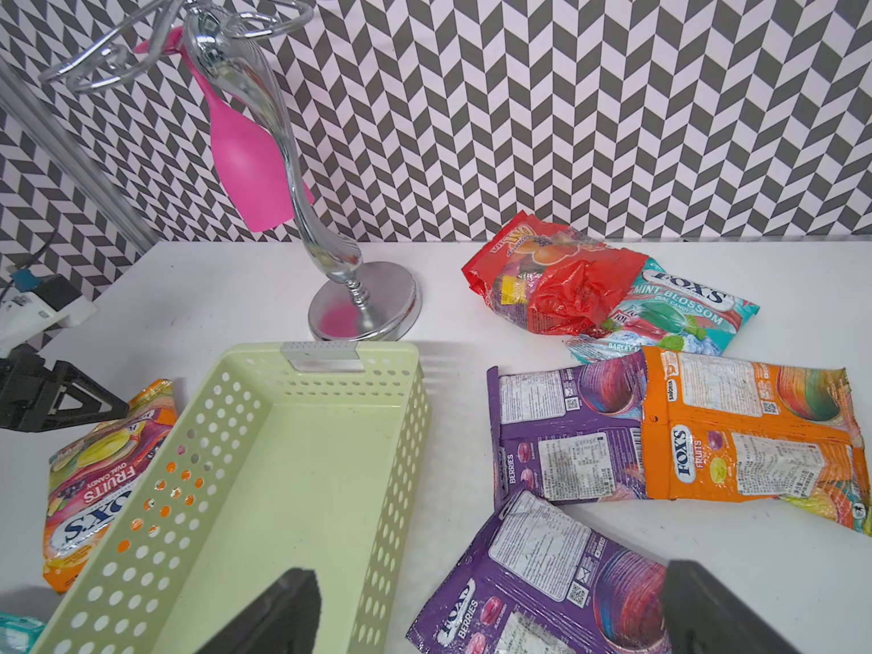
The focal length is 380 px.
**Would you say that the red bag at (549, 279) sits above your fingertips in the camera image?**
yes

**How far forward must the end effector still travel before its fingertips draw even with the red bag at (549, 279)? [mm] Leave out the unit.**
340

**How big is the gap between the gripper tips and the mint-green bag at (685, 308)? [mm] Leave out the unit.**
403

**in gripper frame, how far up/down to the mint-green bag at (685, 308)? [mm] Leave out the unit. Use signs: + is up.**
-50

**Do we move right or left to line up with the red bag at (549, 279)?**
right

